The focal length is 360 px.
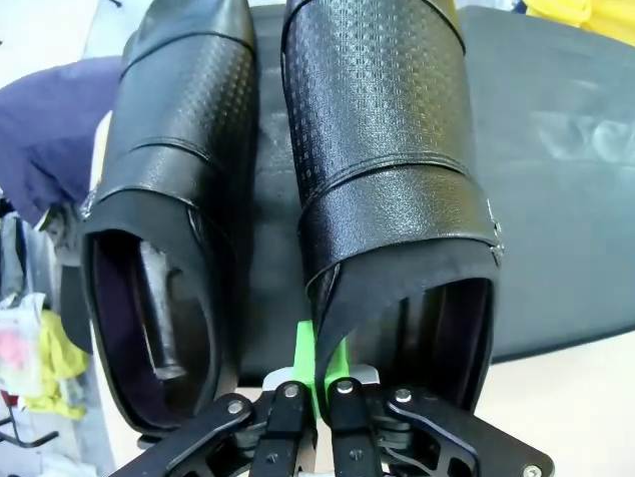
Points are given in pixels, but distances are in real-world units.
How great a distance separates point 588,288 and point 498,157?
12.9 centimetres

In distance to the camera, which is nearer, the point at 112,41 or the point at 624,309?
the point at 624,309

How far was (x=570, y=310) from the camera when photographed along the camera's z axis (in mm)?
225

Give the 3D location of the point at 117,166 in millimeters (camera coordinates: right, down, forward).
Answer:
(-85, -31, 137)

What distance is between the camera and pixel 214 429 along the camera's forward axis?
94mm

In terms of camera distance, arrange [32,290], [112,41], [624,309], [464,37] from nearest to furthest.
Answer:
[464,37]
[624,309]
[32,290]
[112,41]

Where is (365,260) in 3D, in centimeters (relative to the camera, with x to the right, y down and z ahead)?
(1.3, 0.6, 10.2)

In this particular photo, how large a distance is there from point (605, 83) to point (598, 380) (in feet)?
0.961

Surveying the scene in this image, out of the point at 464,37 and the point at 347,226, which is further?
the point at 464,37

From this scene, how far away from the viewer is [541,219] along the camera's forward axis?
0.711ft

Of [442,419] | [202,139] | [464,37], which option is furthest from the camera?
[464,37]

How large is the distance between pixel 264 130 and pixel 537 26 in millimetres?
211

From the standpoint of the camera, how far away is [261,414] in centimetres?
10.2

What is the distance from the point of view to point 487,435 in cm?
8.2

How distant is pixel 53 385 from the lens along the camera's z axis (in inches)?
40.72

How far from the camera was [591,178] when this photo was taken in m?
0.212

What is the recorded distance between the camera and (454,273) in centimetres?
9.6

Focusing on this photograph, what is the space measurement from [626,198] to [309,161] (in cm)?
26.5

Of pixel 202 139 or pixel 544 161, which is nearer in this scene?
pixel 202 139

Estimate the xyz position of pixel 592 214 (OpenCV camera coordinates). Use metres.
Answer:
(0.205, -0.018, 0.216)

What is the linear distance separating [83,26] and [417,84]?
2.028m

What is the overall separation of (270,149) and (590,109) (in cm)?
23.5

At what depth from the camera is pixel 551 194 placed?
214mm
